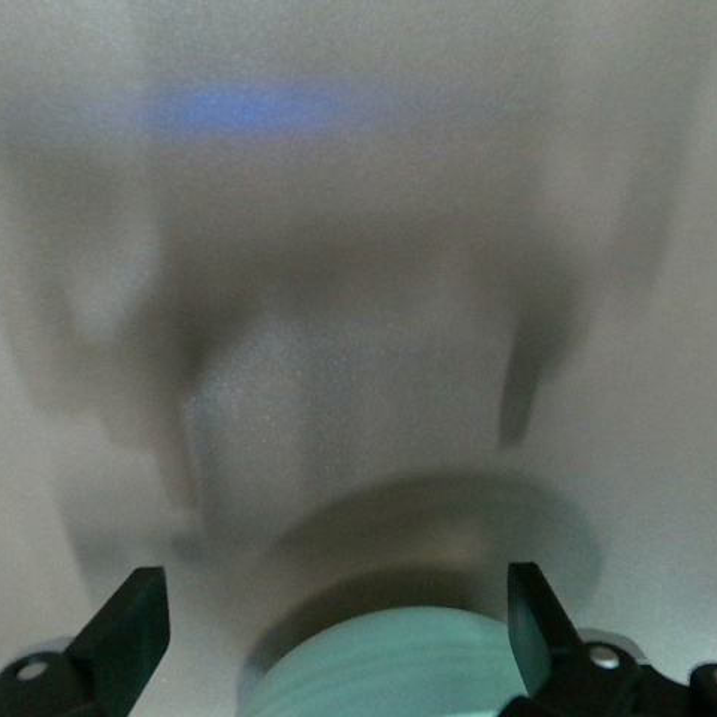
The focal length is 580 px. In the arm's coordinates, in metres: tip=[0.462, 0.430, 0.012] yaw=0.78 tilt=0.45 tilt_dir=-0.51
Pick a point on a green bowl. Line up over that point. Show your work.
Green bowl: pixel (390, 663)
Going straight down, the gripper lands at: (336, 534)
Gap right in the picture ≈ 0.011 m
Gap up in the picture ≈ -0.010 m
Picture right, in the arm's axes = (cos(yaw), sin(yaw)) = (cos(0.78), sin(0.78)) = (0.711, 0.703)
Picture up, in the arm's axes = (-sin(yaw), cos(yaw)) = (-0.703, 0.711)
Move = gap right × picture right + gap up × picture up = 0.011 × (0.711, 0.703) + (-0.010) × (-0.703, 0.711) = (0.015, 0.001) m
Goal = tip + move = (0.462, 0.430) + (0.015, 0.001) = (0.477, 0.431) m
Length of the move = √(0.015² + 0.001²) = 0.015 m
Lined up already (within 0.02 m)? 0.015 < 0.02, so yes
